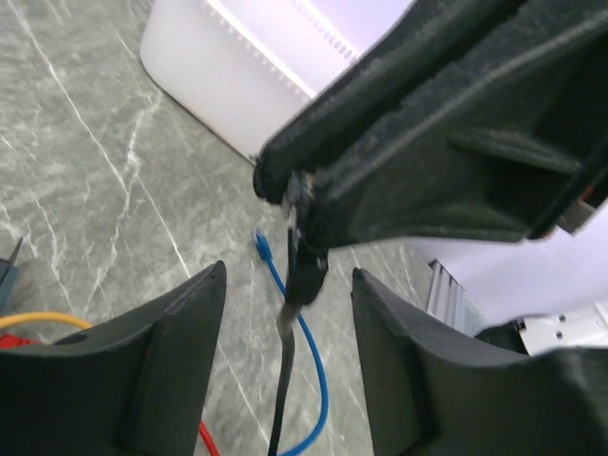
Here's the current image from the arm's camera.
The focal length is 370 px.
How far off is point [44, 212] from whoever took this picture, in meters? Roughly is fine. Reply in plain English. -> In camera coordinates, point [44, 212] has a depth of 0.30m.
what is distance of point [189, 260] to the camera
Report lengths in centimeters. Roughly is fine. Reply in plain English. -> From the viewpoint of this photo, point [189, 260] is 37cm away.
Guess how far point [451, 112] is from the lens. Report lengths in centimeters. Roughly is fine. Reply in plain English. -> The camera is separated from point [451, 112] by 7cm.
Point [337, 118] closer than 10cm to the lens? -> Yes
